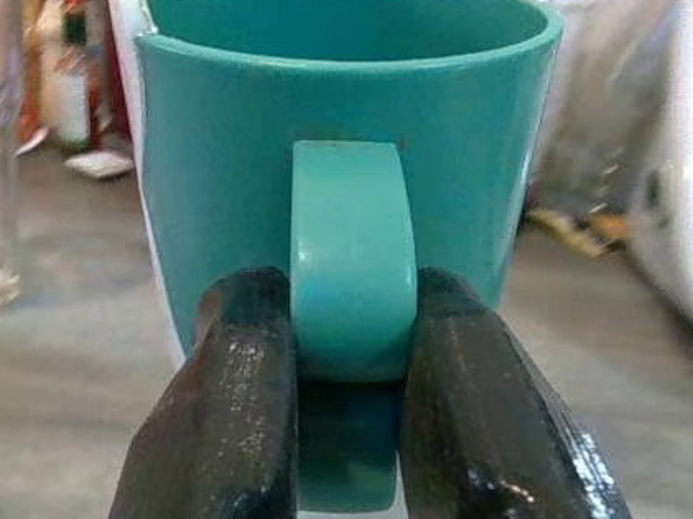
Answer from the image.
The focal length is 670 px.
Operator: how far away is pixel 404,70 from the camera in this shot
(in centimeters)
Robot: 9.4cm
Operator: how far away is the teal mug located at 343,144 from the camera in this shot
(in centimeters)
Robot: 9.6cm
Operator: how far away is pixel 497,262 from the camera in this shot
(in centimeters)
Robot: 13.1cm
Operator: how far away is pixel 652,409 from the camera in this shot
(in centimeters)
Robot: 31.1cm
